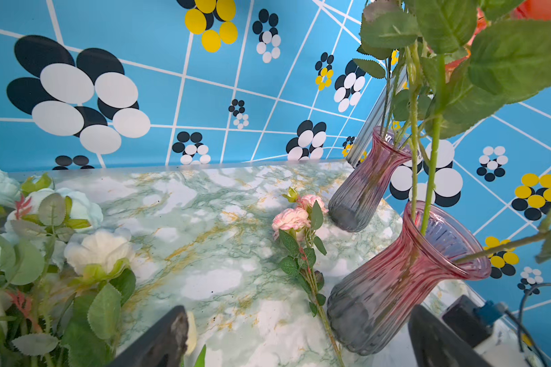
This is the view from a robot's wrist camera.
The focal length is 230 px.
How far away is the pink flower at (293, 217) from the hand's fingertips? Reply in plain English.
Close to 32.3 cm.
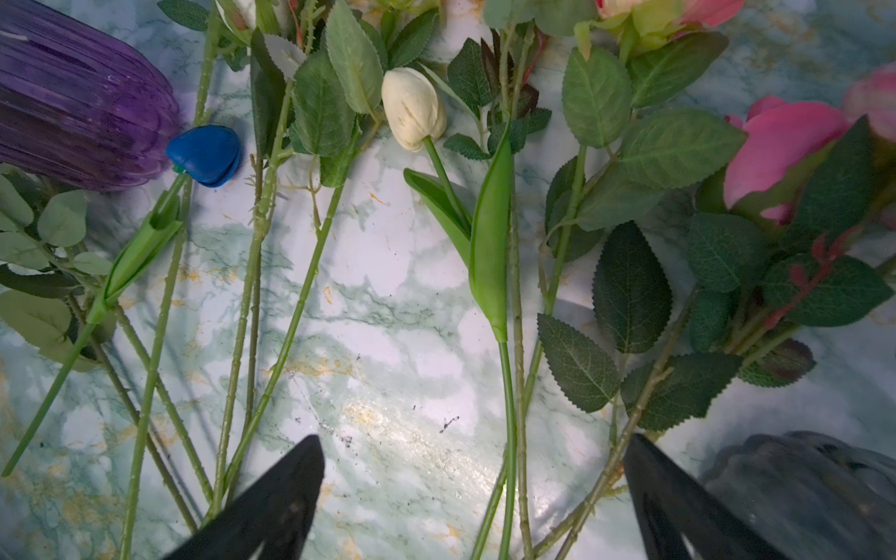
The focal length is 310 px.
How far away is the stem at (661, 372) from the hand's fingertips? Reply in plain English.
Close to 11.9 cm.
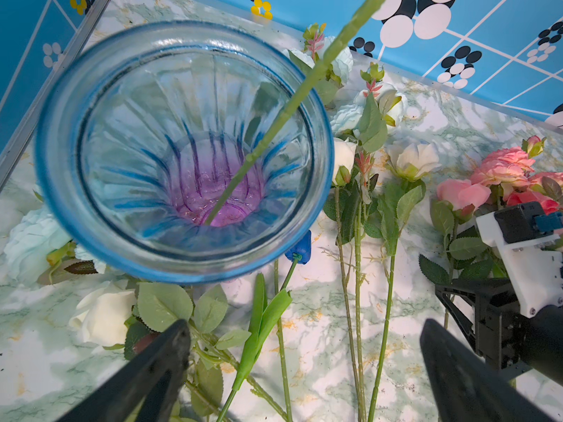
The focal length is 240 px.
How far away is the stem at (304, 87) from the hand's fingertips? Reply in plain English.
Close to 9.5 cm.
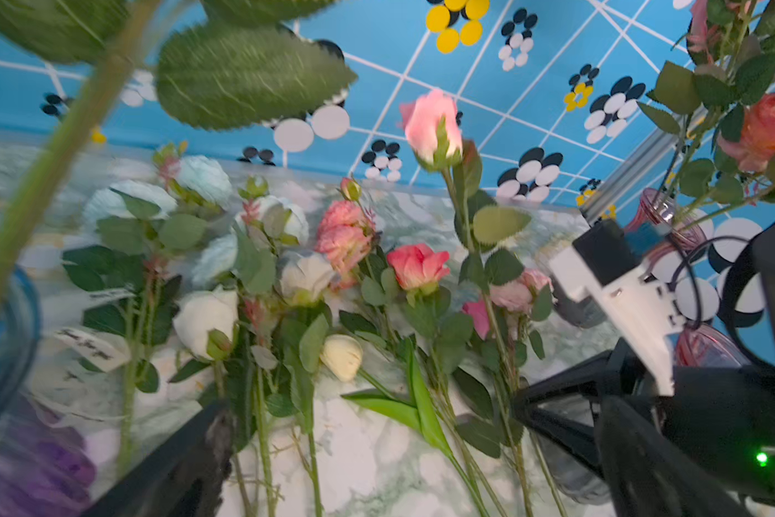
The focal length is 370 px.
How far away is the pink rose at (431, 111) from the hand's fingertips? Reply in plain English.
Close to 24.2 cm.
